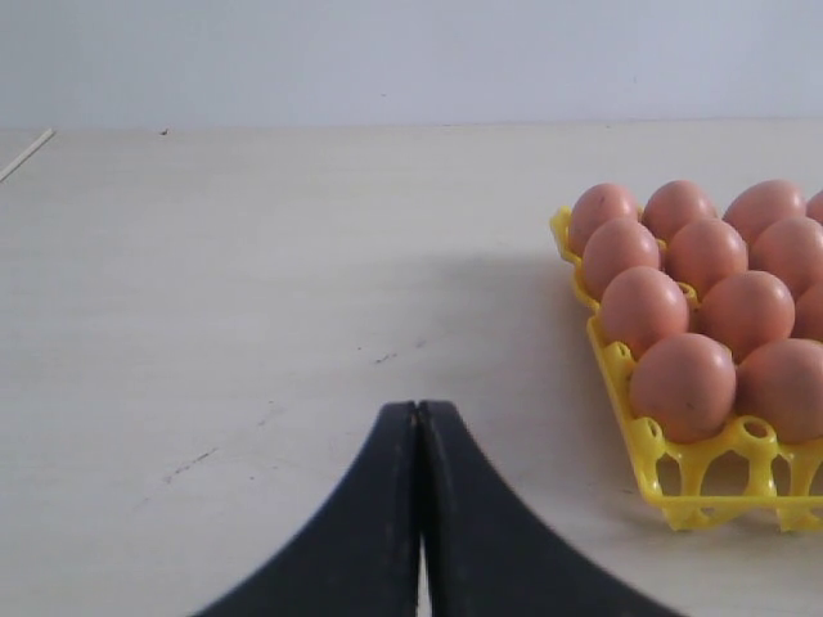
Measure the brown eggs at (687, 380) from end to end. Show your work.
True span ≈ 4.3 cm
Opposite edges: (659, 423), (714, 341)
Apparent span = √((714 − 659)² + (423 − 341)²) = 99 px
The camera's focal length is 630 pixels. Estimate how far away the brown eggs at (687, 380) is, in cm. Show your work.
Depth = focal length × true span / apparent span = 630 × 4.3 / 99 = 27.4 cm
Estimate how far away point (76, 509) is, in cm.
29.5
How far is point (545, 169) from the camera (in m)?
0.583
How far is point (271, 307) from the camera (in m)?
0.416
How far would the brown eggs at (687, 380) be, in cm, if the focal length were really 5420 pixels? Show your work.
Depth = focal length × true span / apparent span = 5420 × 4.3 / 99 = 235.4 cm
